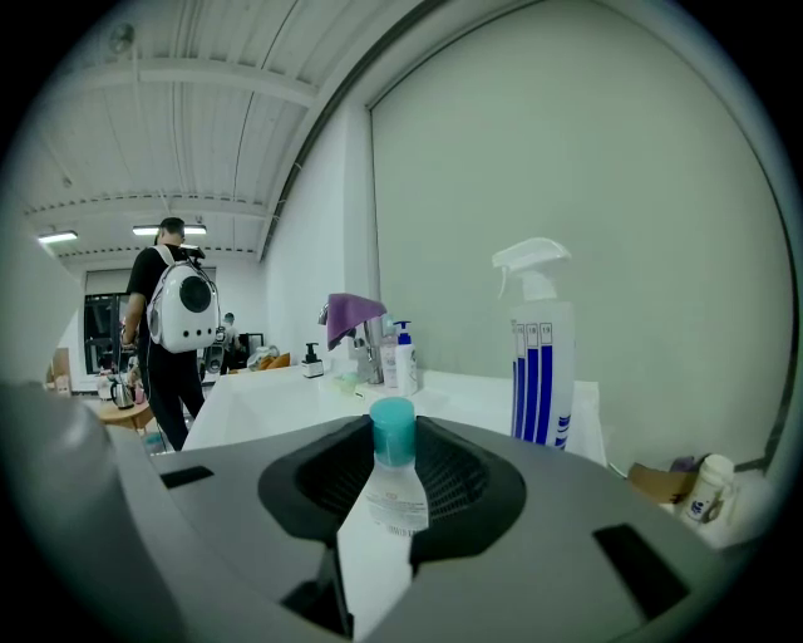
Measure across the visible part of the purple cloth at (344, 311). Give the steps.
Real size ≈ 10.8 cm
Opposite edges: (333, 294), (356, 327)
Apparent size = √((356 - 333)² + (327 - 294)²) = 40 px
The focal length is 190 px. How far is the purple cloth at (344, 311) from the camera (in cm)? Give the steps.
Depth = focal length · real size / apparent size = 190 · 10.8 / 40 = 51.3 cm
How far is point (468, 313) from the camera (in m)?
0.592
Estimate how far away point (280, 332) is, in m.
2.013
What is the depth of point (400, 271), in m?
0.800
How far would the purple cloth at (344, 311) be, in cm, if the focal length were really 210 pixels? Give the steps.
Depth = focal length · real size / apparent size = 210 · 10.8 / 40 = 56.7 cm
